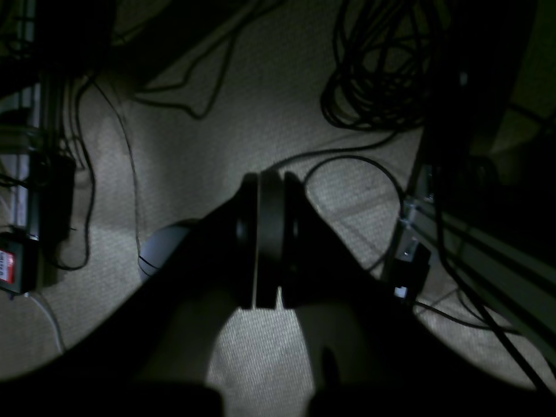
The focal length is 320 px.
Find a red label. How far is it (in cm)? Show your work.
Position in the image: (7, 267)
Edges: (4, 251), (4, 281)
Size in pixels = 281 - 251 = 30 px
Real size ≈ 6.7 cm
Depth = focal length × real size / size in pixels = 320 × 6.7 / 30 = 71.5 cm
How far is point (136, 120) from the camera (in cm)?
63.7
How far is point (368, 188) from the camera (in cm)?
56.7
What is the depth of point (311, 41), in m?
0.537
